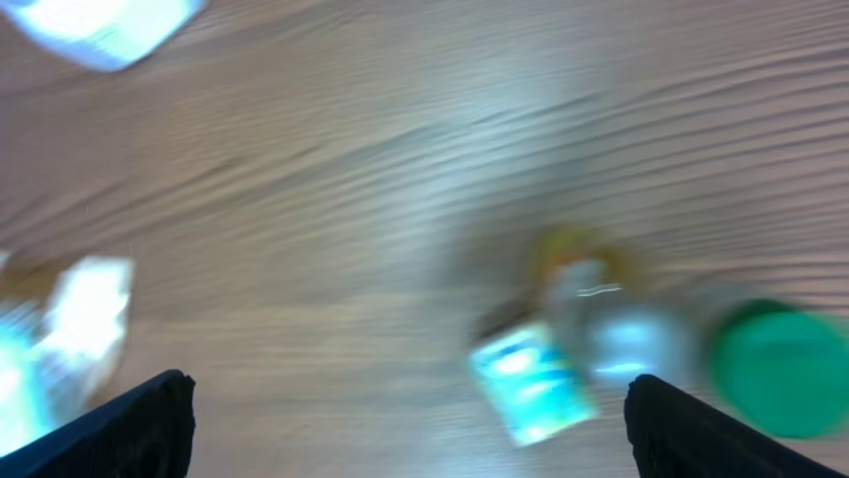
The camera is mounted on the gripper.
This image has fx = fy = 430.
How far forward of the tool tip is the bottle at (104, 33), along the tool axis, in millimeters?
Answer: The gripper's remaining advance to be level with the bottle at (104, 33) is 254 millimeters.
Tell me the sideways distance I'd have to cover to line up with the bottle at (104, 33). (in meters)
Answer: Relative to the jaws, the side-to-side position of the bottle at (104, 33) is 0.222 meters to the left.
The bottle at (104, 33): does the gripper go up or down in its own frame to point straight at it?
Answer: In the end effector's frame, the vertical direction toward the bottle at (104, 33) is up.
